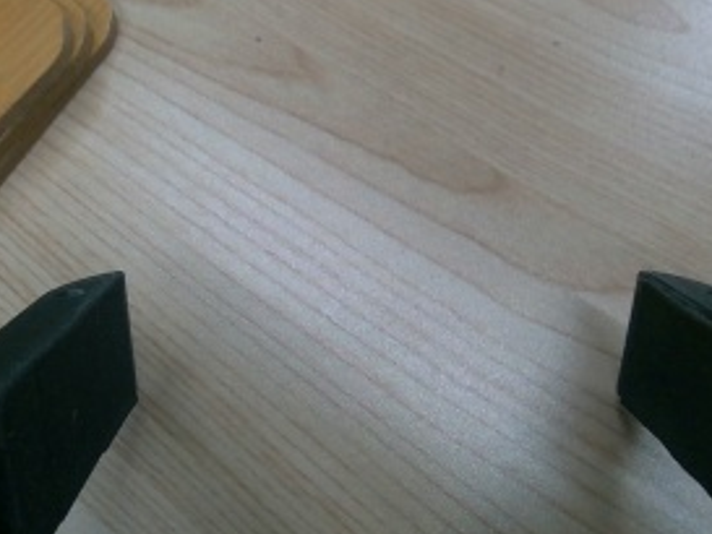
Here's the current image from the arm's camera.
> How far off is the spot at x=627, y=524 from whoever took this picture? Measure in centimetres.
Around 9.5 cm.
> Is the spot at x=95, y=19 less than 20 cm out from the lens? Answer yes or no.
Yes
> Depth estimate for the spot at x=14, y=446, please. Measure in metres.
I'd say 0.059 m.
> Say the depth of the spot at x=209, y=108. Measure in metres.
The camera is 0.121 m from the spot at x=209, y=108.
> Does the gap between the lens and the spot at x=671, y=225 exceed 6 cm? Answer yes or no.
Yes
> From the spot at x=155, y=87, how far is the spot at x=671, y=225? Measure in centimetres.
Estimated: 11.1 cm.
